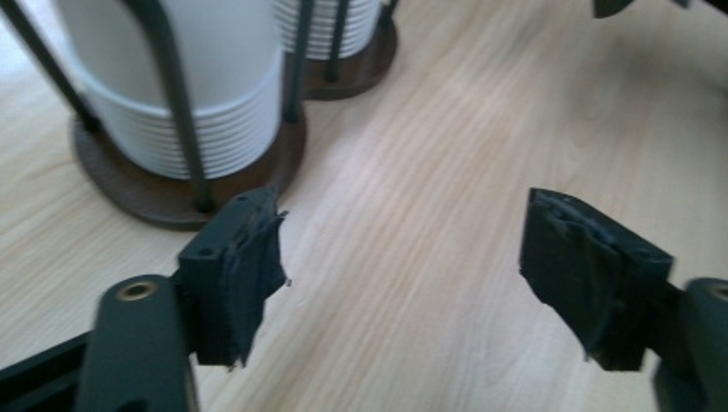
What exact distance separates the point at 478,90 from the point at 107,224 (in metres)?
0.230

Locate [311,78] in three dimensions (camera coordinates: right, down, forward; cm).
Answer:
(-3.0, -7.2, 21.0)

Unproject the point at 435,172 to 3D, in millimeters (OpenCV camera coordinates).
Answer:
(41, -20, 218)

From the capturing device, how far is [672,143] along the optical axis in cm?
28.2

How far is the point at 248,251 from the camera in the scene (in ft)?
0.256

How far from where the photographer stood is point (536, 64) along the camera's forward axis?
0.283 m

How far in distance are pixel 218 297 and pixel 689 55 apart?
1.487 ft

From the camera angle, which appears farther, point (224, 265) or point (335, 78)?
point (335, 78)

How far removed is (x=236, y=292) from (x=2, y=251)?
0.144 meters

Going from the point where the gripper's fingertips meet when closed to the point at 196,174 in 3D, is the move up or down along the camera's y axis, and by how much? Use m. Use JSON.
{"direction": "up", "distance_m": 0.019}

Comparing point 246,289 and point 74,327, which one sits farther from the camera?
point 74,327

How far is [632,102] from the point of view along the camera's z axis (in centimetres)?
29.2

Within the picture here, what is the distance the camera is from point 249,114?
14.8cm

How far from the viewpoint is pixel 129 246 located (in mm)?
162

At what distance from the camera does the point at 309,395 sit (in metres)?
0.154

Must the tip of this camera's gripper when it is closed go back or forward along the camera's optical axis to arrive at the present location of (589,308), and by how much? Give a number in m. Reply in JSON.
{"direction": "back", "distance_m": 0.036}

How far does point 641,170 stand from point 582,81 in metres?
0.081

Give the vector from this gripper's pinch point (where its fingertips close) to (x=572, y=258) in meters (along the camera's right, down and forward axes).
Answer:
(0.037, 0.004, -0.031)

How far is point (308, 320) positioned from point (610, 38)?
1.142 ft

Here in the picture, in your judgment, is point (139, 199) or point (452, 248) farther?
point (452, 248)

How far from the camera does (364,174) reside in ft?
0.675

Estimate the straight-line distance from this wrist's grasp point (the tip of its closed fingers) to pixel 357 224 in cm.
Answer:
8.0

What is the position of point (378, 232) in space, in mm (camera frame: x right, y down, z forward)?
(7, 14, 193)

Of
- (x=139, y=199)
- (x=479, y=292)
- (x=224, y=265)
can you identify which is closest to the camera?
(x=224, y=265)

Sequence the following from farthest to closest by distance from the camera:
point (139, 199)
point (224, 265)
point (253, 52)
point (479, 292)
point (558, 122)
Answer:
point (558, 122), point (479, 292), point (139, 199), point (253, 52), point (224, 265)

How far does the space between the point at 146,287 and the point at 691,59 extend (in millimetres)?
460

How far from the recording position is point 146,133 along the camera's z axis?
0.454ft
